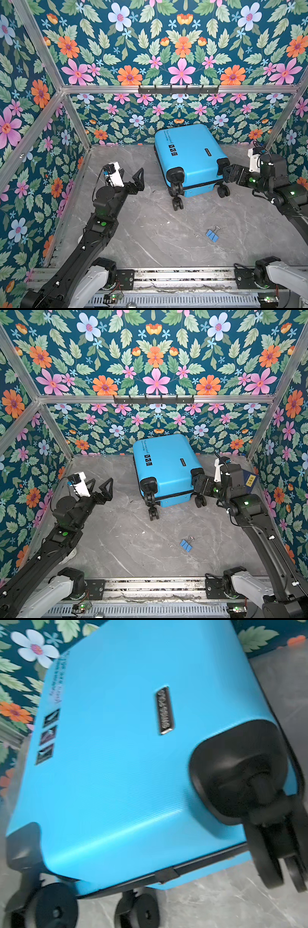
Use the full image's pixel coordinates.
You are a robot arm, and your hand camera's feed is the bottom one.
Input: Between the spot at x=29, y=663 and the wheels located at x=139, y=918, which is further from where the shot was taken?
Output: The spot at x=29, y=663.
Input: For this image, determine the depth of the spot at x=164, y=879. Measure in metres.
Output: 0.271 m.
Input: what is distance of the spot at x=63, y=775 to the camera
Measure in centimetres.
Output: 28.4 cm.
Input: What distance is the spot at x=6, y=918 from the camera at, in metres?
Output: 0.259 m.
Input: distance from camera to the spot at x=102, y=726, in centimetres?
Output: 28.4 cm.
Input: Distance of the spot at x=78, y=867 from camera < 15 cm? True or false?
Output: False.
